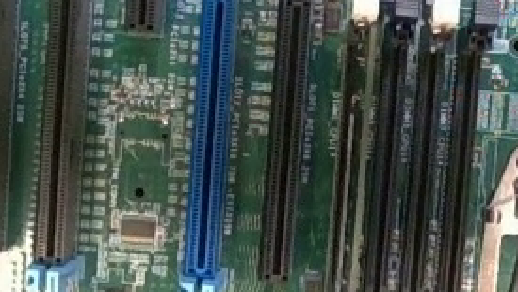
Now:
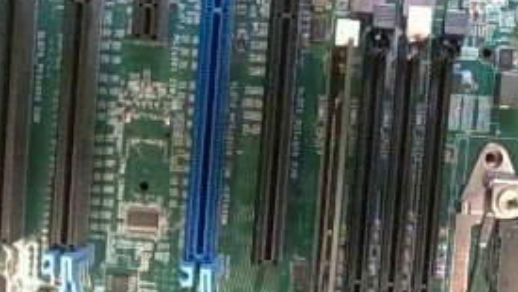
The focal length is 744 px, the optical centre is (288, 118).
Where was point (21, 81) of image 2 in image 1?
[2, 77]
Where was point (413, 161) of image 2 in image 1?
[437, 164]
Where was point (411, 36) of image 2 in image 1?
[436, 27]
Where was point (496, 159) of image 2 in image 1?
out of view
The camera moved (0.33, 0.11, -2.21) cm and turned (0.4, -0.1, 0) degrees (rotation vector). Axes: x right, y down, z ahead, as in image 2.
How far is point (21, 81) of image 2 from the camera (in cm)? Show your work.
Same point in image 1: (2, 77)
Lens distortion: small
Without the rotation = (2, 77) rotated by (-0.4, 0.1, 0) degrees = (4, 82)
Shift in x = 4 − 21 = -17 px
Pixels from centre = 4 − 288 = -284 px
Depth = (focal length × move right − pixels from centre × move ahead) ÷ shift = (744 × 0.33 − (-284) × (-2.21)) ÷ (-17) = (245.52 − 627.64) ÷ (-17) = -382.12 ÷ (-17) = 22.5 cm
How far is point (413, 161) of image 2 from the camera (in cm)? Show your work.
Same point in image 1: (437, 164)
Lens distortion: small
Without the rotation = (437, 164) rotated by (-0.4, 0.1, 0) degrees = (438, 169)
Shift in x = 438 − 413 = 25 px
Pixels from centre = 438 − 288 = 150 px
Depth = (focal length × move right − pixels from centre × move ahead) ÷ shift = (744 × 0.33 − 150 × (-2.21)) ÷ 25 = (245.52 − (-331.5)) ÷ 25 = 577.02 ÷ 25 = 23.1 cm
